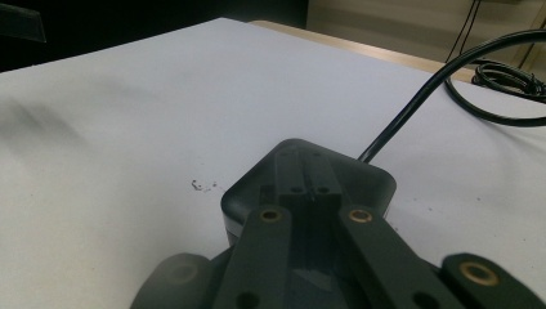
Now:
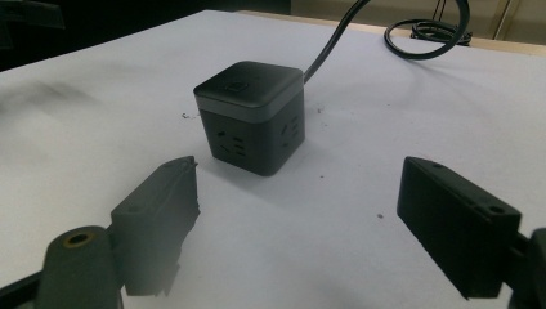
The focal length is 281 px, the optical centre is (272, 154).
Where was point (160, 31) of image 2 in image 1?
[167, 40]
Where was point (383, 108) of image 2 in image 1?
[471, 205]
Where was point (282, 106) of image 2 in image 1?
hidden
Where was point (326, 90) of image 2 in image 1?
[385, 161]
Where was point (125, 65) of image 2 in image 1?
[122, 86]
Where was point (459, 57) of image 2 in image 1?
out of view
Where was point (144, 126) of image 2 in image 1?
[140, 197]
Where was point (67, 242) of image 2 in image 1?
on the gripper
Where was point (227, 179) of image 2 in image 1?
out of view
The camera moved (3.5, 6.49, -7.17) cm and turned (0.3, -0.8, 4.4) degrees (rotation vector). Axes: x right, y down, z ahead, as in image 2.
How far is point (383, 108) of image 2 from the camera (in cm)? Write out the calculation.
In image 1: (471, 205)
Lens distortion: small
With the camera's turn undone = (471, 205) rotated by (-0.3, 0.8, -4.4) degrees = (481, 191)
Shift in x = 481 − 383 = 98 px
Pixels from centre = 481 − 272 = 209 px
Depth = (focal length × move right − pixels from centre × move ahead) ÷ shift = (281 × 3.5 − 209 × (-7.17)) ÷ 98 = (983.5 − (-1498.53)) ÷ 98 = 2482.03 ÷ 98 = 25.3 cm
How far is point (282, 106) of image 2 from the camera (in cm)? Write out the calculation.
In image 1: hidden, so can't triangulate
Depth by eye ≈ 18.0 cm
